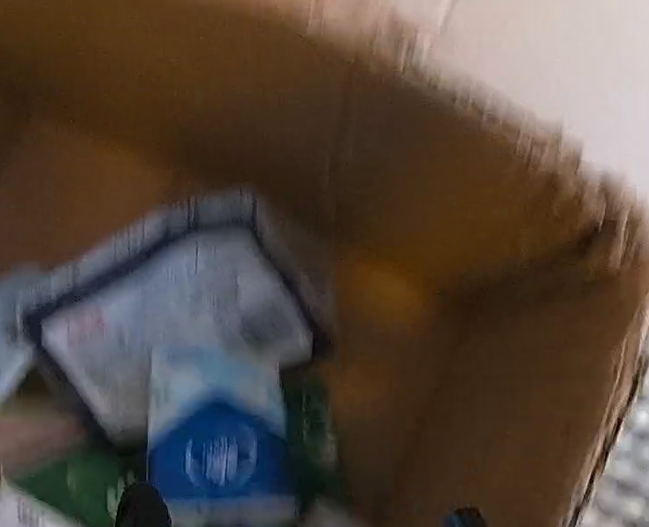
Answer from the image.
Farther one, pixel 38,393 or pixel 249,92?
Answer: pixel 38,393
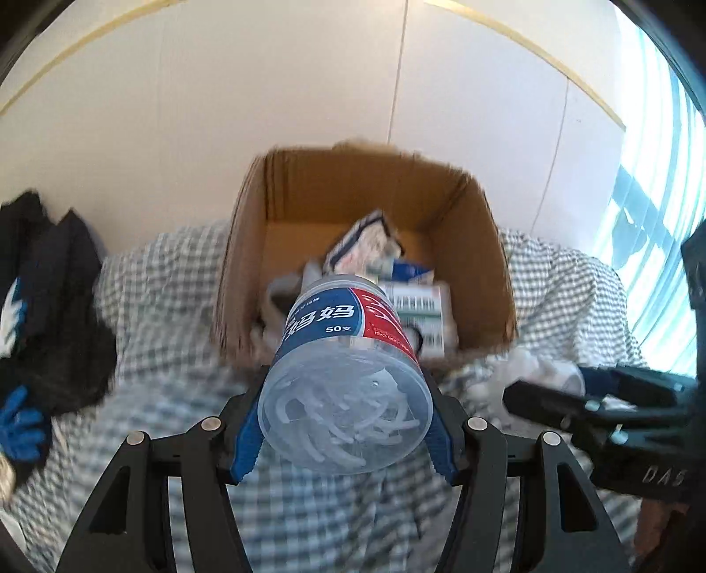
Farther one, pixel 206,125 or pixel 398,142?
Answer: pixel 398,142
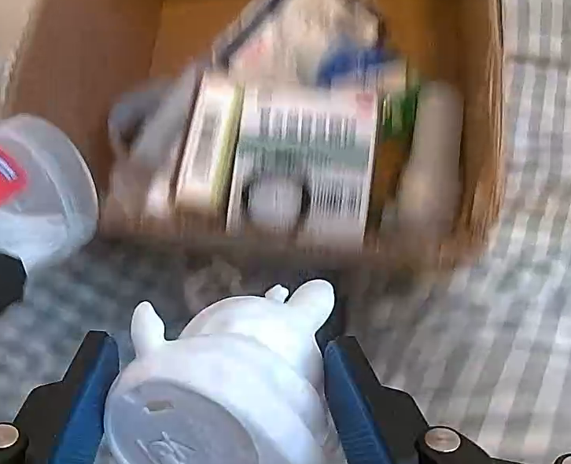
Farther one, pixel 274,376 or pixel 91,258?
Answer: pixel 91,258
